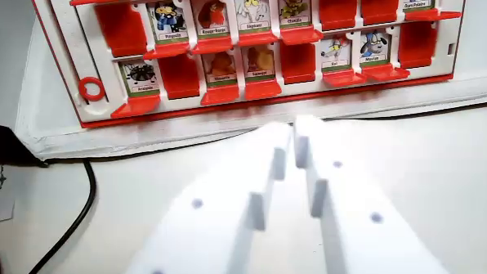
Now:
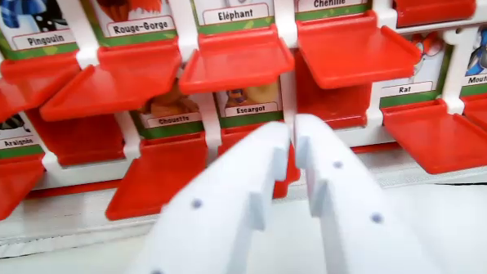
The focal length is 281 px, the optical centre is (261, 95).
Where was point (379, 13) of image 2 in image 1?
[314, 24]
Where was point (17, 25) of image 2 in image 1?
[162, 29]
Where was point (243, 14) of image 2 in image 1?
[257, 25]
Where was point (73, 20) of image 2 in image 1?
[189, 27]
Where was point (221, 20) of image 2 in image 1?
[248, 27]
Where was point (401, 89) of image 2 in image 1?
[332, 63]
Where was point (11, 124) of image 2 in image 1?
[145, 78]
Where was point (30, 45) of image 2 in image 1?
[166, 38]
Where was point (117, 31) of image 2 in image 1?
[203, 32]
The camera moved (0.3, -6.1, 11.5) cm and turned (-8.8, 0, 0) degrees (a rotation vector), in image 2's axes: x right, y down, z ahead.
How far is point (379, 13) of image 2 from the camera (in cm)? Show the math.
Match in image 1: (314, 24)
Lens distortion: small
Without the rotation = (314, 24) rotated by (8.8, 0, 0) degrees = (317, -24)
Parallax in x = 317 − 379 = -62 px
Pixels from centre = 317 − 261 = 56 px
Depth = (focal length × move right − pixels from centre × move ahead) ÷ parallax = (281 × 0.3 − 56 × 11.5) ÷ (-62) = (84.3 − 644) ÷ (-62) = -559.7 ÷ (-62) = 9.0 cm
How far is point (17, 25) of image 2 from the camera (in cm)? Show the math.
Match in image 1: (162, 29)
Lens distortion: small
Without the rotation = (162, 29) rotated by (8.8, 0, 0) degrees = (157, -19)
Parallax in x = 157 − 17 = 140 px
Pixels from centre = 157 − 261 = -104 px
Depth = (focal length × move right − pixels from centre × move ahead) ÷ parallax = (281 × 0.3 − (-104) × 11.5) ÷ 140 = (84.3 − (-1196)) ÷ 140 = 1280.3 ÷ 140 = 9.1 cm
